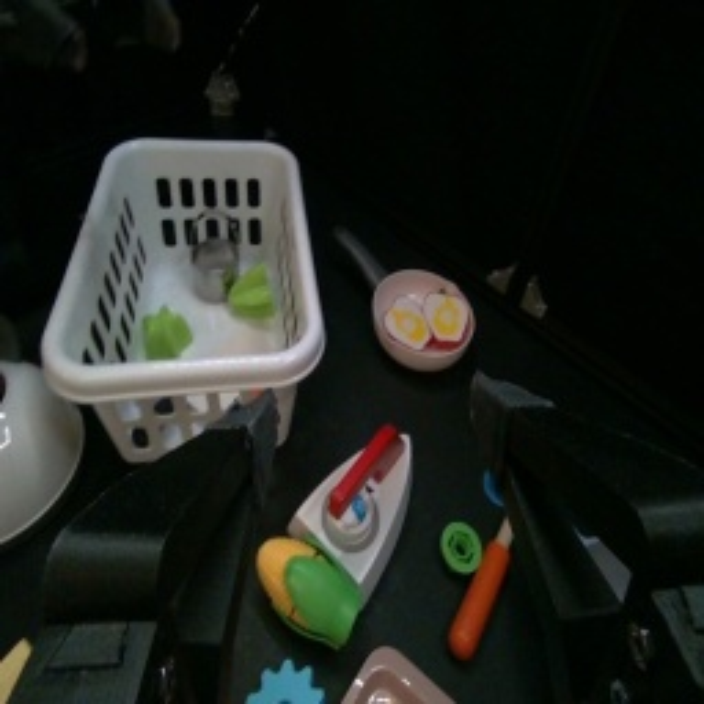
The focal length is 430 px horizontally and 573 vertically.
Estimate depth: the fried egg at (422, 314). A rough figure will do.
51 centimeters.

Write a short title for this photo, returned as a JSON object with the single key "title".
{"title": "Gripper Above Toy Kitchen Items"}

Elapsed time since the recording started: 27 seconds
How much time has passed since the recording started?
27 seconds

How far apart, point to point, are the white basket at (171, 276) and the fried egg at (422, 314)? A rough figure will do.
31 centimeters.

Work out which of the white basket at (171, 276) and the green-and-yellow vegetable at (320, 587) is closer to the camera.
The green-and-yellow vegetable.

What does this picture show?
A black two-jawed gripper reaches over a dark surface scattered with colorful toys, including an iron, an ear of corn and a small pan, beside a white plastic basket.

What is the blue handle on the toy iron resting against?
The toy iron's handle is red, not blue.

